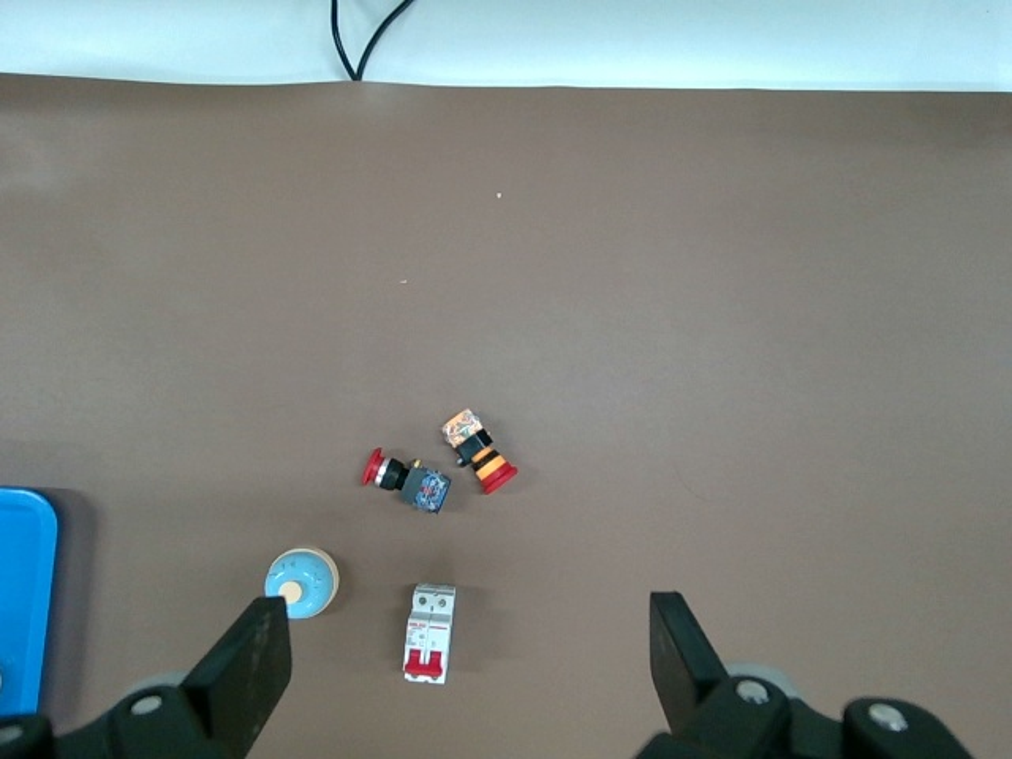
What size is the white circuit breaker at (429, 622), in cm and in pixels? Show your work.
Real size ≈ 7.9 cm
Endpoints: (423, 682), (433, 585)
Size in the image = √((433 - 423)² + (682 - 585)²) = 98 px
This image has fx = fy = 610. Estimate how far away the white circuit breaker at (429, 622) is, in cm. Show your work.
Distance = focal length · real size / size in the image = 610 · 7.9 / 98 = 49.2 cm
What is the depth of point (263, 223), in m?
0.600
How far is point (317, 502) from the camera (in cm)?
58.0
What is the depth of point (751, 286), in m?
0.607
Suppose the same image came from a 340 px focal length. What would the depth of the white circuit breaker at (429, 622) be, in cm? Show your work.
Distance = focal length · real size / size in the image = 340 · 7.9 / 98 = 27.4 cm
